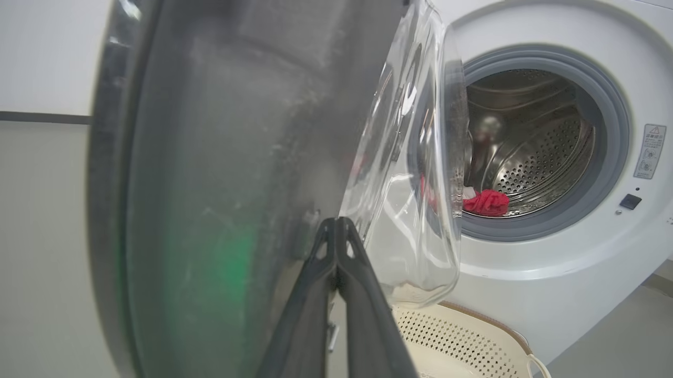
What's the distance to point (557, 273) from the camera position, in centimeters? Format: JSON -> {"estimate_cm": 46.5}
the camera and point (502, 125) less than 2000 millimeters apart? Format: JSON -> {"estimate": true}
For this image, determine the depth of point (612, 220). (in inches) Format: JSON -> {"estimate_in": 15.5}
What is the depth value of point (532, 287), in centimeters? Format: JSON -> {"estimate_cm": 48.7}
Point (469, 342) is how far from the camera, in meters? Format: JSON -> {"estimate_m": 0.575}
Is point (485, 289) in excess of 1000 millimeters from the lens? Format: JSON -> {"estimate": false}
